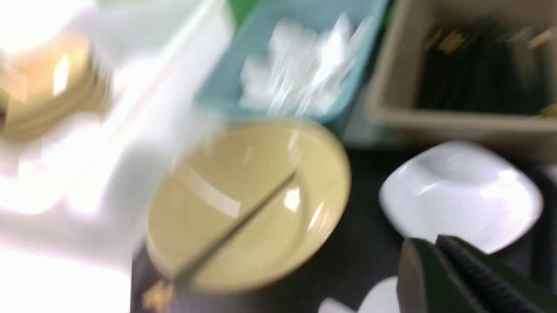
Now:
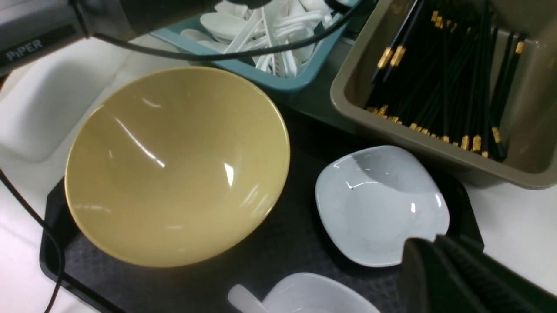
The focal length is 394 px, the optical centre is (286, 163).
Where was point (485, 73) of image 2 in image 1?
[519, 67]
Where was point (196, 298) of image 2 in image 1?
out of view
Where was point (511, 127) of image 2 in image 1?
out of view
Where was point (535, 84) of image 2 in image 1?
out of view
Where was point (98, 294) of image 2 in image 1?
out of view
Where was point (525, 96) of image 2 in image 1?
out of view
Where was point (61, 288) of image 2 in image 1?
out of view
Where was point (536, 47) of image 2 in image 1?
out of view
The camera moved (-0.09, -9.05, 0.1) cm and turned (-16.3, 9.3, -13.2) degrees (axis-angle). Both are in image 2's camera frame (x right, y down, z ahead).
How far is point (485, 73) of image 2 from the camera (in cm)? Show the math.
Match in image 1: (519, 67)
Lens distortion: small
Without the rotation = (519, 67) rotated by (16.3, -9.3, 13.2) degrees = (485, 3)
Shift in y = 3 - 73 = -70 px
Pixels from centre = 3 - 163 = -160 px
Depth = (focal length × move down - pixels from centre × move ahead) / shift = (394 × (-9.05) - (-160) × 0.1) / (-70) = (-3565.7 - (-16)) / (-70) = -3549.7 / (-70) = 50.7 cm
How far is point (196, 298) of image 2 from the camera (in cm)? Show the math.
Match in image 1: out of view, so can't triangulate
Depth ≈ 41.1 cm
